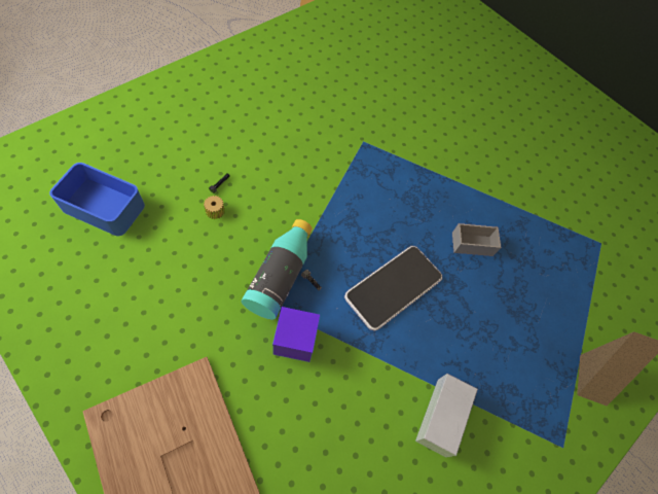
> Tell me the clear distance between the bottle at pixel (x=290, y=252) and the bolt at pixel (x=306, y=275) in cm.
0.7 cm
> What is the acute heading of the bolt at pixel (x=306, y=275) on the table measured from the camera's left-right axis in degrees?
48 deg
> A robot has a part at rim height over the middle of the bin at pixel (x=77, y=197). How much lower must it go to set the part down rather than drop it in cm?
4.1 cm
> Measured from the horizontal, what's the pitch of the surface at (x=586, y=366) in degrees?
90 deg
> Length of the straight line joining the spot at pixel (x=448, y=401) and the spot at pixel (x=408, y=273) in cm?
20.3 cm
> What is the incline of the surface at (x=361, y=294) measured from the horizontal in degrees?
0 deg
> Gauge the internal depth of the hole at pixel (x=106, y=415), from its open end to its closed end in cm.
0.5 cm
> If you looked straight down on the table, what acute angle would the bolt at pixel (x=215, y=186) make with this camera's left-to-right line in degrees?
54 deg
